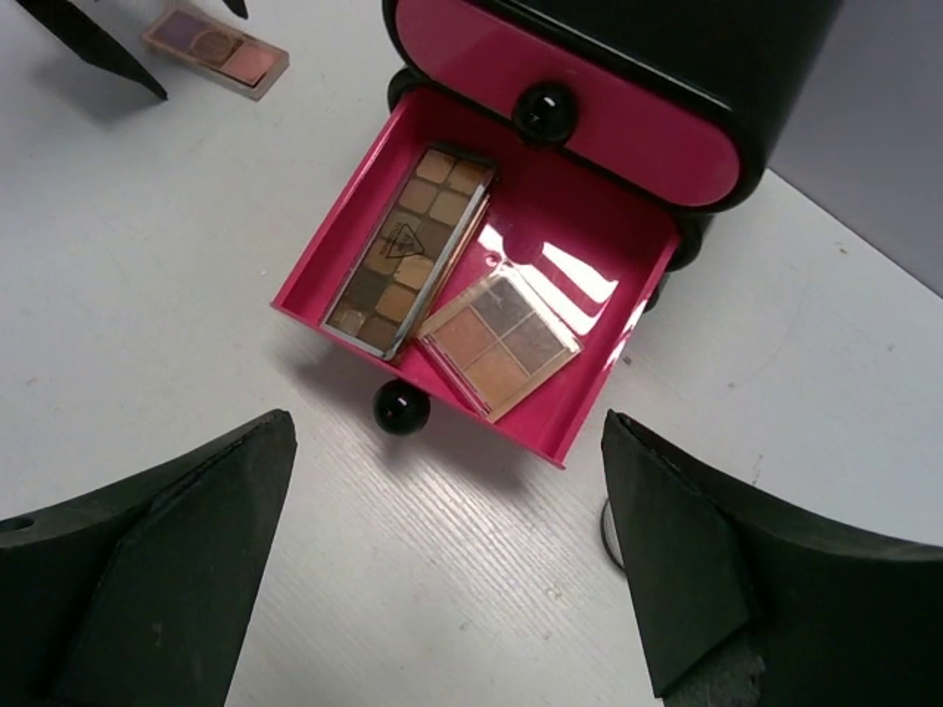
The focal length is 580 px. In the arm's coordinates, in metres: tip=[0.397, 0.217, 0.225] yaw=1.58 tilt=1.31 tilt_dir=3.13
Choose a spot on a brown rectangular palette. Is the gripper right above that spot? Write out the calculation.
Brown rectangular palette: at (433, 214)
Going straight down, the gripper lands at: (425, 532)
Error right in the image ≈ -0.005 m
Error up in the image ≈ 0.164 m
Image right, in the arm's axes = (cos(yaw), sin(yaw)) = (cos(1.58), sin(1.58)) = (-0.009, 1.000)
Image up, in the arm's axes = (-sin(yaw), cos(yaw)) = (-1.000, -0.009)
Move = error right × image right + error up × image up = -0.005 × (-0.009, 1.000) + 0.164 × (-1.000, -0.009) = (-0.164, -0.006) m
Goal = tip + move = (0.397, 0.217) + (-0.164, -0.006) = (0.233, 0.211) m
Distance to move = √((-0.164)² + (-0.006)²) = 0.164 m
Lined up (within 0.02 m)? 0.164 ≥ 0.02, so no
